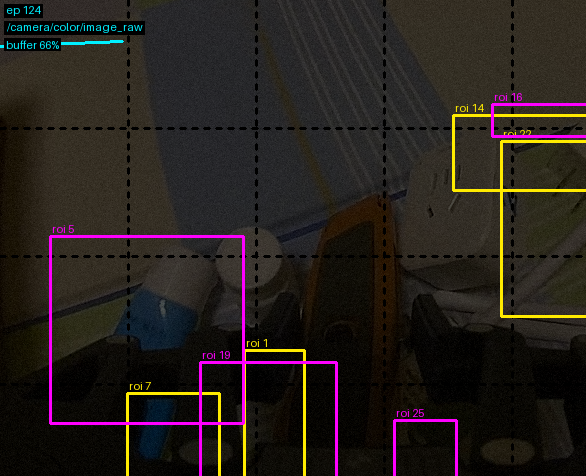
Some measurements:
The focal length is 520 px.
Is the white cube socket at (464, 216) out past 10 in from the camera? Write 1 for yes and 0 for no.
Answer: 0
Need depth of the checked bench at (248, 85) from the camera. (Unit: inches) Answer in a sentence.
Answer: The distance from the camera to the checked bench at (248, 85) is 10.5 in.
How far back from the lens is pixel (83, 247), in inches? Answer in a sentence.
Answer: Pixel (83, 247) lies at roughly 9.3 in from the camera.
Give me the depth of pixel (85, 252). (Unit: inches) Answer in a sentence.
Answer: Pixel (85, 252) is at a depth of 9.3 in.
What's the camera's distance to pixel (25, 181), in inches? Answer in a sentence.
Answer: From the lens, pixel (25, 181) is about 9.9 in away.
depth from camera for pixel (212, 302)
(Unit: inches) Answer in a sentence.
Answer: The estimated depth of pixel (212, 302) from the camera is 8.8 in.
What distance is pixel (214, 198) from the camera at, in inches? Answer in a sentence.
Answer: The depth of pixel (214, 198) is 9.5 in.
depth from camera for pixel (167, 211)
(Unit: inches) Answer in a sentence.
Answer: Relative to the camera, pixel (167, 211) sits at a depth of 9.5 in.
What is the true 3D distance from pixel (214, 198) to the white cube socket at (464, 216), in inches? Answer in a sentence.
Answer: A string stretched from pixel (214, 198) to the white cube socket at (464, 216) would measure 4.6 in.
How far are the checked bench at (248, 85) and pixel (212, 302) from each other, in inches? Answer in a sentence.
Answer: The real-world distance between the checked bench at (248, 85) and pixel (212, 302) is approximately 4.6 in.
